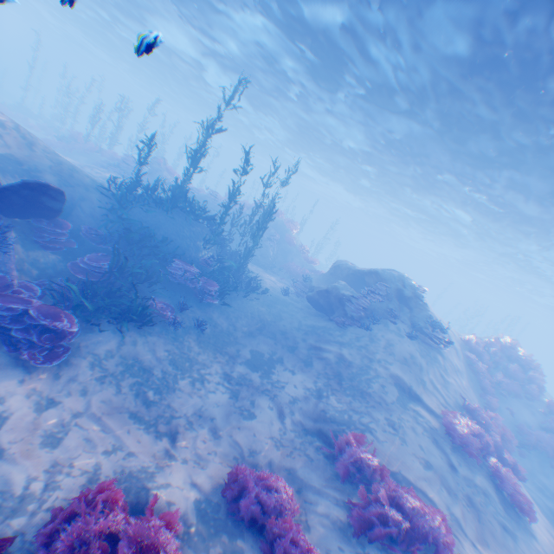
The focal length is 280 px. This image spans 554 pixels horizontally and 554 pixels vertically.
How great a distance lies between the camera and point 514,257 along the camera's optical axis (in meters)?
30.8

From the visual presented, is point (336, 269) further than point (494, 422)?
Yes

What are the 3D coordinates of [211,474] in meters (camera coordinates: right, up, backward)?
(-1.46, -4.43, -6.20)

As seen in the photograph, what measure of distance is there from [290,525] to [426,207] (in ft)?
107

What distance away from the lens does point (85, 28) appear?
3547 centimetres

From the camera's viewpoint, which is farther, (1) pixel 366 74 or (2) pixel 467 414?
(1) pixel 366 74

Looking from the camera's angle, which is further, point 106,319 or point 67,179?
point 67,179

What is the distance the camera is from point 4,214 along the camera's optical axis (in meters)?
7.81

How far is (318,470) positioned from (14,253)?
975cm

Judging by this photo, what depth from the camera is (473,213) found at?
24781 mm

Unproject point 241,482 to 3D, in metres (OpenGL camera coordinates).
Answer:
(-0.73, -4.29, -5.79)

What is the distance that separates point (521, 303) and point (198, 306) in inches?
2885

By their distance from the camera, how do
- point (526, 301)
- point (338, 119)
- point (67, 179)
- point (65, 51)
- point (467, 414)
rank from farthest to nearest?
point (65, 51), point (526, 301), point (338, 119), point (467, 414), point (67, 179)

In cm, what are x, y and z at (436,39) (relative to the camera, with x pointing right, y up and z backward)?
(595, 885, -1031)

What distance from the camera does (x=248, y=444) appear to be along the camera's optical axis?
732 centimetres

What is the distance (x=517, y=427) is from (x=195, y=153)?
2114 centimetres

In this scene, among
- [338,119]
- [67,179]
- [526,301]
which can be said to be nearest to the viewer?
[67,179]

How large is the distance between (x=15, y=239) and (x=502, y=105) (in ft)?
59.1

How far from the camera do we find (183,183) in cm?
1305

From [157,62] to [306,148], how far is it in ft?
65.8

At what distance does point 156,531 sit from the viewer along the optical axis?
423 cm

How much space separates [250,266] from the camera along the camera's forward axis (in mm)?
20484

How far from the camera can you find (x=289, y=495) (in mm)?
5848
